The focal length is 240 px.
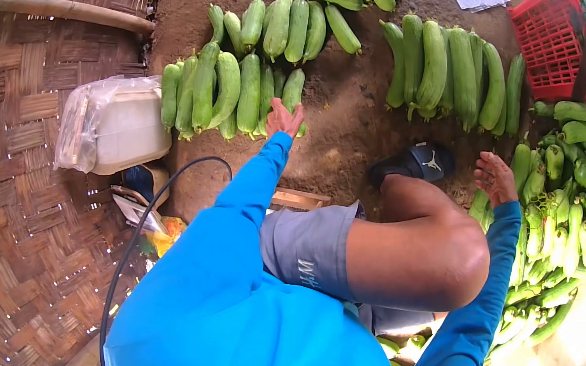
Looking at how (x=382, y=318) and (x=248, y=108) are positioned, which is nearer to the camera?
(x=382, y=318)

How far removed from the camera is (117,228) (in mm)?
904

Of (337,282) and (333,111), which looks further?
(333,111)

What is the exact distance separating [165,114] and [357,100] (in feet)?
2.003

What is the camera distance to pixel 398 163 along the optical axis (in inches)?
22.31

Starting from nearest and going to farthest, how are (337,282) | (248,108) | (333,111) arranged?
1. (337,282)
2. (248,108)
3. (333,111)

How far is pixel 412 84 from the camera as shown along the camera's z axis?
49.4cm

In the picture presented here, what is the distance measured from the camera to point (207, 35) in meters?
0.720

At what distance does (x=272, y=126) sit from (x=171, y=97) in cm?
39.2

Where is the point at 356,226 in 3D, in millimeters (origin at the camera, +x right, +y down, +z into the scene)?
(85, 59, 310)

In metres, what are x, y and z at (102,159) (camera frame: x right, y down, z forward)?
(-0.592, -0.071, 0.564)

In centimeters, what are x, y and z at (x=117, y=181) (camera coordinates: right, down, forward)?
(-80.7, -0.3, 88.5)

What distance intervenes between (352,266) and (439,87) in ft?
1.450

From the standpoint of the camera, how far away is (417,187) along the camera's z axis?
1.029ft

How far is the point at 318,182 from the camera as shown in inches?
28.56

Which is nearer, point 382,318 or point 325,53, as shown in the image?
point 382,318

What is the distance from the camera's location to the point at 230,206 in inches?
13.90

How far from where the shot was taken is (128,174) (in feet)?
2.869

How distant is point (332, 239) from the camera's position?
31.1 cm

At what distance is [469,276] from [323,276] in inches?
7.23

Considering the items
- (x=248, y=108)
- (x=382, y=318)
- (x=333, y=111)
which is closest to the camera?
(x=382, y=318)

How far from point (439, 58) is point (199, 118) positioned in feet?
1.922

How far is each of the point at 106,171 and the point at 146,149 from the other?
0.176 metres
